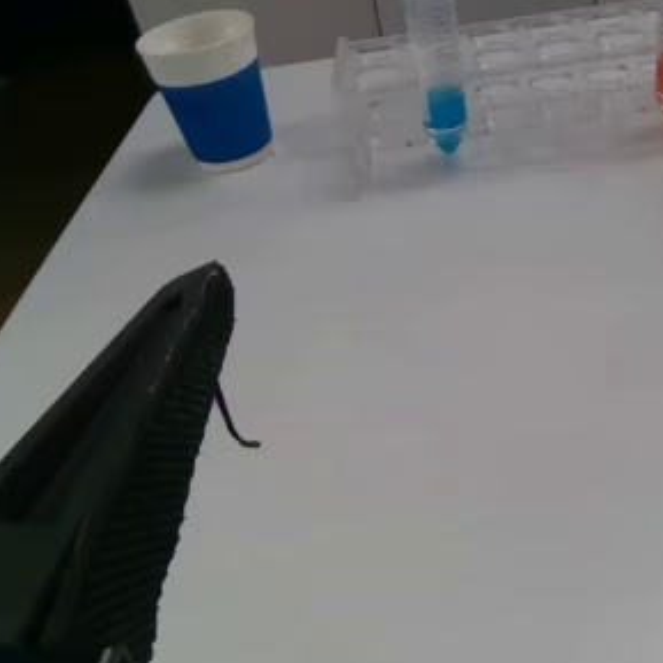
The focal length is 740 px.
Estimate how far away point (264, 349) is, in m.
0.38
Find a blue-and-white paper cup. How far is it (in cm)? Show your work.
Position in the image: (200, 56)
Opposite edges: (191, 14), (216, 170)
Apparent size = sqrt((216 - 191)^2 + (170 - 14)^2) = 158 px
True size ≈ 10.7 cm
Distance from the camera = focal length * true size / apparent size = 740 * 10.7 / 158 = 50.1 cm
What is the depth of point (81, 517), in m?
0.07
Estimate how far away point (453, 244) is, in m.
0.42
